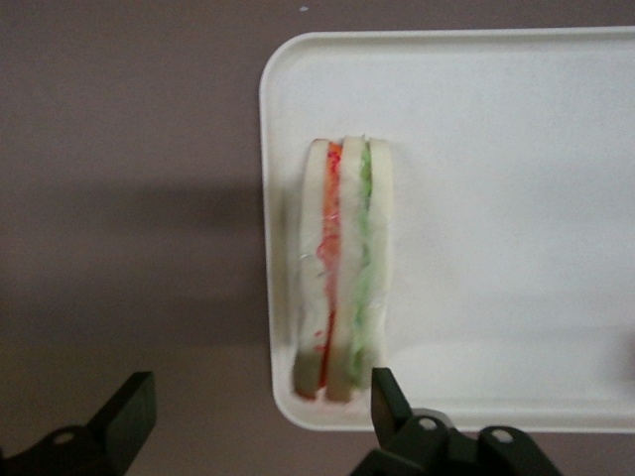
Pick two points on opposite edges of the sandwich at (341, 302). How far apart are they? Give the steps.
True size ≈ 16.0 cm
Edge pixels: (337, 401), (349, 137)
Size in pixels = √((349 − 337)² + (401 − 137)²) = 264 px
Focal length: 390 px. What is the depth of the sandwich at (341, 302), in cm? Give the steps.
Distance = focal length × true size / size in pixels = 390 × 16.0 / 264 = 23.6 cm
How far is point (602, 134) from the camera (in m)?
0.24
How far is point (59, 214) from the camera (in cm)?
26.5
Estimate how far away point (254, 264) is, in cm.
26.9
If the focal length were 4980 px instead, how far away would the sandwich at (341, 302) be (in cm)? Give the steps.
Distance = focal length × true size / size in pixels = 4980 × 16.0 / 264 = 301.8 cm
